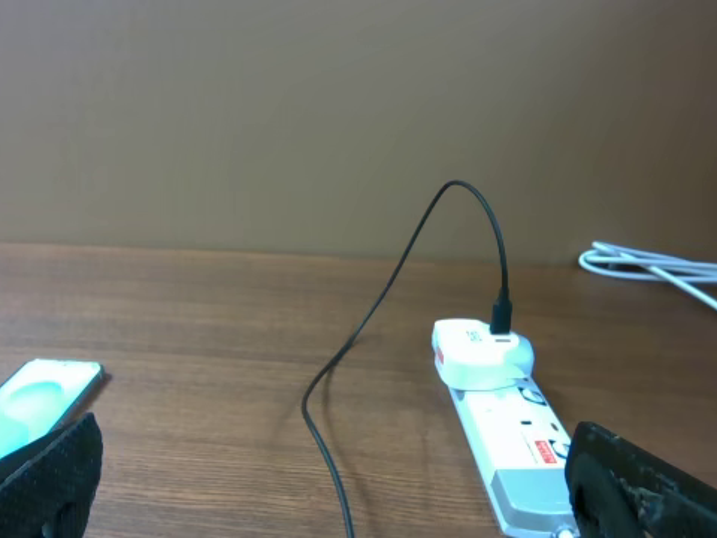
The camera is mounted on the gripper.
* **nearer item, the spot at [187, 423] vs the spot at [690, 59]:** spot at [187, 423]
